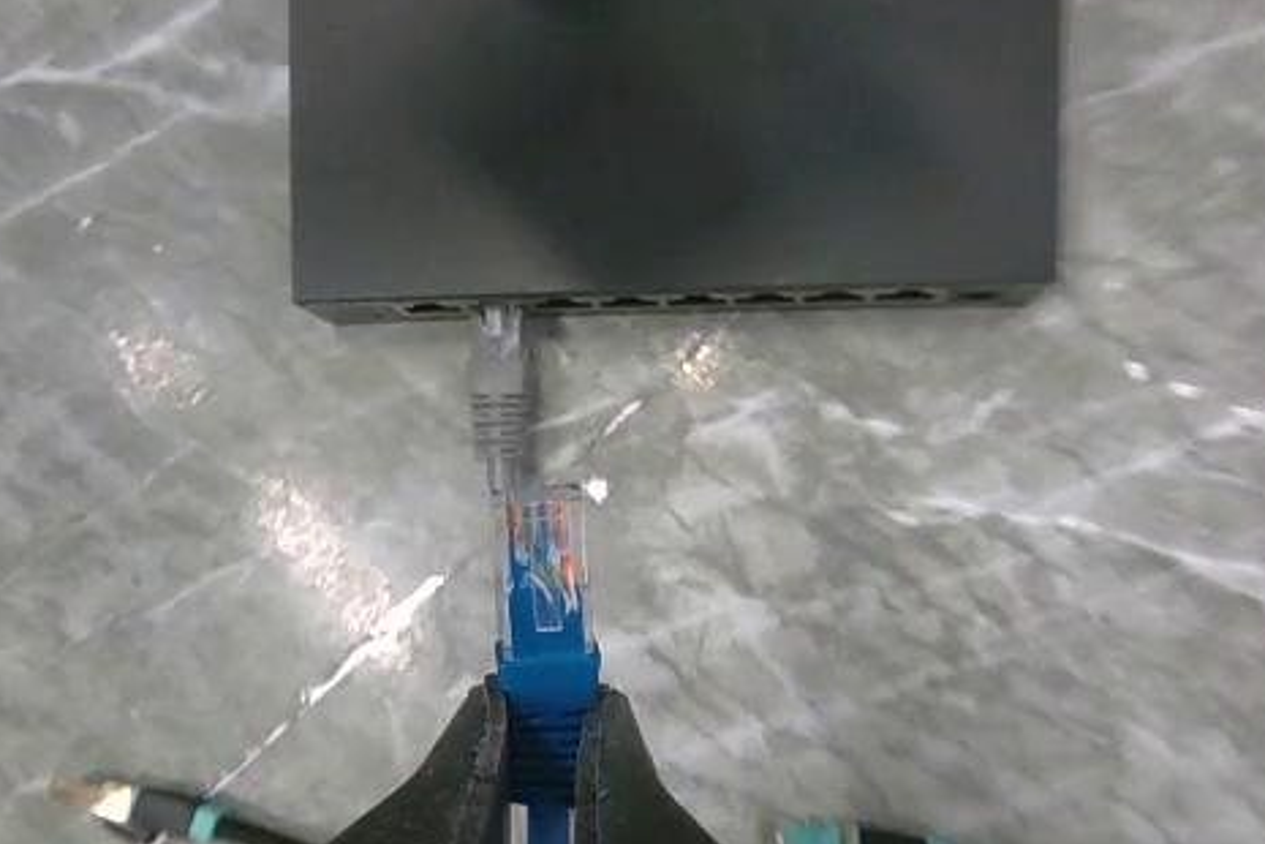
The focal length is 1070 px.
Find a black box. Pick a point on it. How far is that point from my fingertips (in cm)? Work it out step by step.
Where the fingertips would meet: at (547, 715), depth ≈ 14.9 cm
Black box: at (556, 123), depth ≈ 22.0 cm
Forward = object depth - fingertip depth = 22.0 - 14.9 = 7.1 cm
Right of the fingertips ≈ -0.1 cm
Down from the fingertips ≈ -11.3 cm
Total distance = √(forward² + right² + down²) = √(7.1² + (-0.1)² + (-11.3)²) = 13.3 cm
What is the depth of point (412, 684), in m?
0.26
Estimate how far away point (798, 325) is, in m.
0.24
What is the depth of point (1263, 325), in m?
0.23
